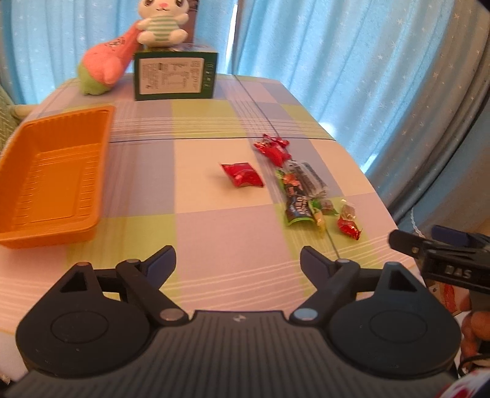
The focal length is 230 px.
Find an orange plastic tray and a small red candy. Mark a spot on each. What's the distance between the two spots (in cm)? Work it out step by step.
Orange plastic tray: at (53, 162), depth ~ 31.8 cm
Small red candy: at (242, 174), depth ~ 33.7 cm
Offset in the image plane ~ 34.9 cm
Depth offset = 33.7 - 31.8 = 1.9 cm
Distance = sqrt(offset in the image plane**2 + depth offset**2) = sqrt(34.9**2 + 1.9**2) = 35.0 cm
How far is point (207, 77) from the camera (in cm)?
51.5
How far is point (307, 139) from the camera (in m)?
0.506
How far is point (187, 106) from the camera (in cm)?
51.3
